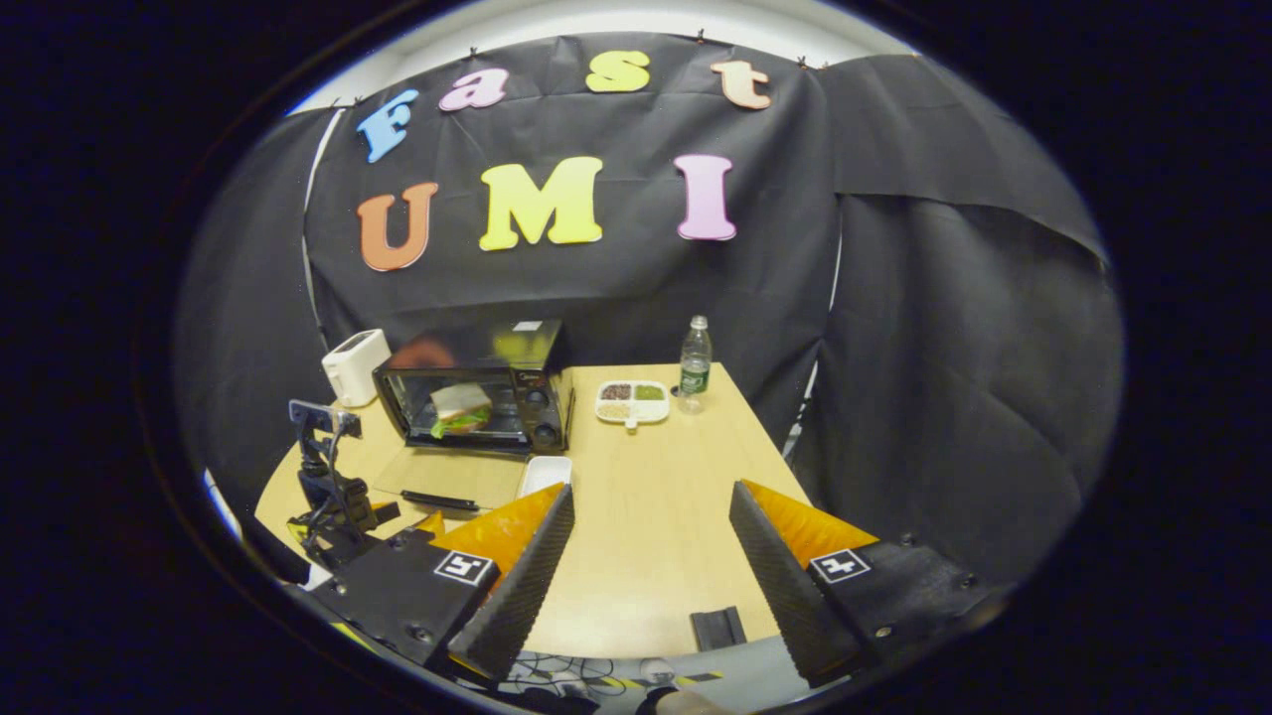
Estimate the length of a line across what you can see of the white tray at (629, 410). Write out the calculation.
True size ≈ 15.7 cm
Edges: (595, 405), (669, 405)
Size in pixels = 669 − 595 = 74 px
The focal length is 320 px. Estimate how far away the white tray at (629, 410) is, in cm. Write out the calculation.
Distance from the camera = focal length × true size / size in pixels = 320 × 15.7 / 74 = 67.9 cm
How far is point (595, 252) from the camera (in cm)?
81.4
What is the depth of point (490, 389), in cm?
56.5
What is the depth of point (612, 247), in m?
0.809
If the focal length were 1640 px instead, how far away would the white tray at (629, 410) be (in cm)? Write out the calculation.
Distance from the camera = focal length × true size / size in pixels = 1640 × 15.7 / 74 = 347.9 cm
